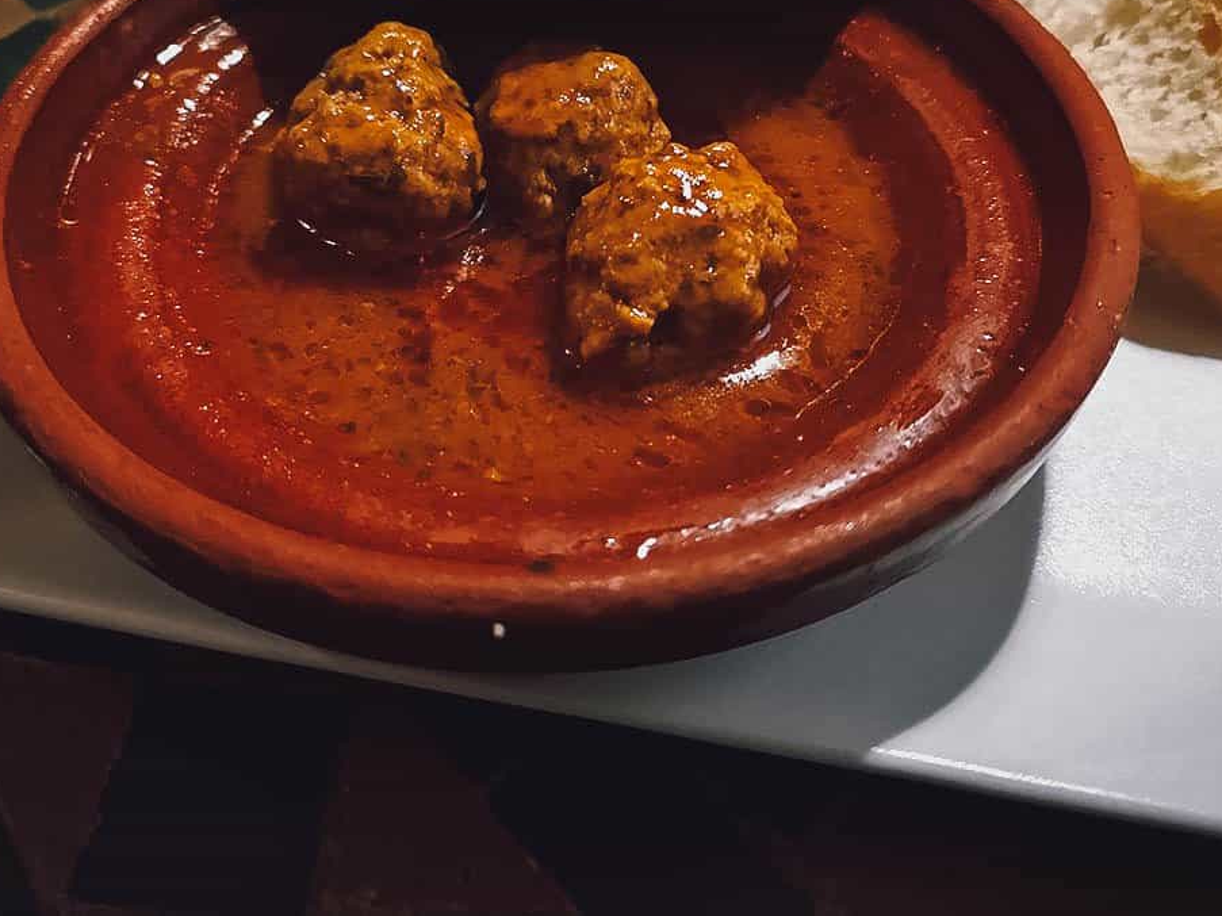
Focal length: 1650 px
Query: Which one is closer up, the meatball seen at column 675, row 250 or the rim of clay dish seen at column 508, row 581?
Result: the rim of clay dish
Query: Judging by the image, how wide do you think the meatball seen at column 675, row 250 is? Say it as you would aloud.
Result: four centimetres
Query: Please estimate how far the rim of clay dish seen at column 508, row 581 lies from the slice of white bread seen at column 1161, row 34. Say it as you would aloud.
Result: twenty-one centimetres
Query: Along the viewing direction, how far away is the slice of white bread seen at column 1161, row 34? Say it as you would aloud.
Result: thirty-six centimetres
